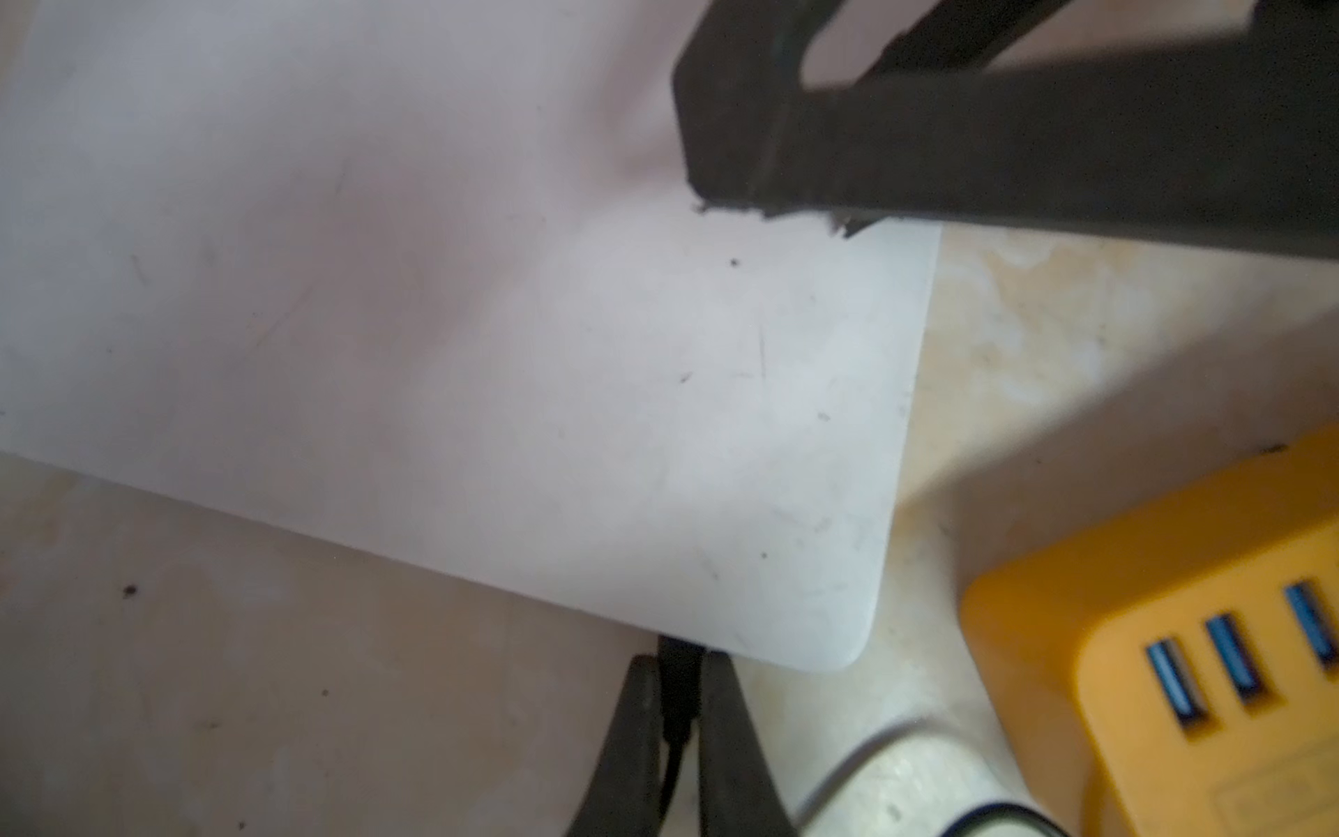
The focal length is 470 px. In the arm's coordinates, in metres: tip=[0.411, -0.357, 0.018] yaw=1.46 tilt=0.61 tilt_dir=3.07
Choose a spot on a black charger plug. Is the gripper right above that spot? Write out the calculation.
Black charger plug: at (681, 688)
Going straight down, the gripper lands at: (676, 678)
Error right in the picture: about 0.001 m
Error up in the picture: about 0.000 m
Picture right, in the arm's axes = (cos(yaw), sin(yaw)) = (cos(1.46), sin(1.46)) = (0.111, 0.994)
Picture up, in the arm's axes = (-sin(yaw), cos(yaw)) = (-0.994, 0.111)
Move = error right * picture right + error up * picture up = 0.001 * (0.111, 0.994) + 0.000 * (-0.994, 0.111) = (0.000, 0.001) m
New position = tip + move = (0.411, -0.357) + (0.000, 0.001) = (0.411, -0.356) m
Distance to move = sqrt(0.000^2 + 0.001^2) = 0.001 m
Lined up (within 0.02 m)? 0.001 < 0.02, so yes
